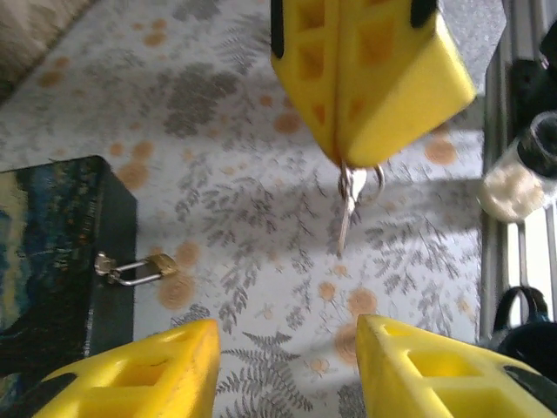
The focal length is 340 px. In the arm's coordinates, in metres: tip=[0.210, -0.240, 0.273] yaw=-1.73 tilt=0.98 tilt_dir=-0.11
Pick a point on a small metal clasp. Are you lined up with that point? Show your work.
Small metal clasp: pixel (105, 264)
Spot straight below the gripper: (307, 383)
Offset right in the picture: about -0.179 m
Offset up in the picture: about 0.096 m
Picture right, in the arm's axes = (cos(yaw), sin(yaw)) = (cos(-1.73), sin(-1.73)) = (-0.159, -0.987)
Picture up, in the arm's axes = (-sin(yaw), cos(yaw)) = (0.987, -0.159)
Move = offset right * picture right + offset up * picture up = -0.179 * (-0.159, -0.987) + 0.096 * (0.987, -0.159) = (0.123, 0.161) m
New position = tip + move = (0.210, -0.240) + (0.123, 0.161) = (0.333, -0.079) m
Length of the move = sqrt(0.123^2 + 0.161^2) = 0.203 m
Lined up (within 0.02 m)? 0.203 >= 0.02, so no
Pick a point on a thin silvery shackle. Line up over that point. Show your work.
Thin silvery shackle: pixel (139, 281)
Spot straight below the gripper: (307, 383)
Offset right in the picture: about -0.158 m
Offset up in the picture: about 0.087 m
Picture right, in the arm's axes = (cos(yaw), sin(yaw)) = (cos(-1.73), sin(-1.73)) = (-0.159, -0.987)
Picture up, in the arm's axes = (-sin(yaw), cos(yaw)) = (0.987, -0.159)
Move = offset right * picture right + offset up * picture up = -0.158 * (-0.159, -0.987) + 0.087 * (0.987, -0.159) = (0.111, 0.142) m
New position = tip + move = (0.210, -0.240) + (0.111, 0.142) = (0.321, -0.098) m
Length of the move = sqrt(0.111^2 + 0.142^2) = 0.180 m
Already lined up (within 0.02 m)? 0.180 >= 0.02, so no
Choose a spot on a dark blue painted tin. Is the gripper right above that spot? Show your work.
Dark blue painted tin: pixel (52, 245)
Spot straight below the gripper: (307, 383)
Offset right in the picture: about -0.226 m
Offset up in the picture: about 0.110 m
Picture right, in the arm's axes = (cos(yaw), sin(yaw)) = (cos(-1.73), sin(-1.73)) = (-0.159, -0.987)
Picture up, in the arm's axes = (-sin(yaw), cos(yaw)) = (0.987, -0.159)
Move = offset right * picture right + offset up * picture up = -0.226 * (-0.159, -0.987) + 0.110 * (0.987, -0.159) = (0.145, 0.206) m
New position = tip + move = (0.210, -0.240) + (0.145, 0.206) = (0.355, -0.034) m
Length of the move = sqrt(0.145^2 + 0.206^2) = 0.252 m
Lined up (within 0.02 m)? 0.252 >= 0.02, so no
